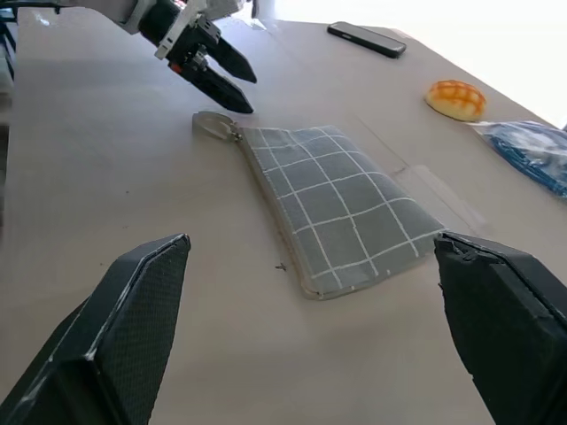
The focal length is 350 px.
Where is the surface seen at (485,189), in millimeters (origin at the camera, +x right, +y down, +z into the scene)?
(249, -28, 416)

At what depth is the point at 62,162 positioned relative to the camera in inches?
12.30

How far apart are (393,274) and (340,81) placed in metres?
0.388

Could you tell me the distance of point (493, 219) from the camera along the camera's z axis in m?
0.373

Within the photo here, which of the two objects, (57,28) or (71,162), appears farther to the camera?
(57,28)

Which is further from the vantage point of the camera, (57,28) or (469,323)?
(57,28)

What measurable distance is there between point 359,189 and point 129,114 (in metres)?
0.262

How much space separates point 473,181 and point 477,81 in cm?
41.1

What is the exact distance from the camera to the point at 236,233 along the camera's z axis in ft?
0.946

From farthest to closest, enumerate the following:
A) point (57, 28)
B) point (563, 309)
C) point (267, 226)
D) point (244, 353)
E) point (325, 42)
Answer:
point (325, 42) > point (57, 28) > point (267, 226) > point (244, 353) > point (563, 309)

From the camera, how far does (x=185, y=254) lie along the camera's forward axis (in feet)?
0.326

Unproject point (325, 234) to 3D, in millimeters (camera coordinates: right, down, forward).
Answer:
(41, 19, 303)

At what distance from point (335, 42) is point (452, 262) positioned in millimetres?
729

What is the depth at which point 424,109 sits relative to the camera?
1.813ft

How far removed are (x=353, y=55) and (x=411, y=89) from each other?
148 millimetres

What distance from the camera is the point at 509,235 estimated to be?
1.174ft

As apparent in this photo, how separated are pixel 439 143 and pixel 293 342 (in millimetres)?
373

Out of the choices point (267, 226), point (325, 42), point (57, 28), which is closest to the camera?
point (267, 226)

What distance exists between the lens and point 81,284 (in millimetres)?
232

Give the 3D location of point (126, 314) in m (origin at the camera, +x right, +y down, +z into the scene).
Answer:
(-0.028, 0.019, 0.064)

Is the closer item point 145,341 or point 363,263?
point 145,341

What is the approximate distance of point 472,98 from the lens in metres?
0.524

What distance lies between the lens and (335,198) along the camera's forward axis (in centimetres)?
33.3
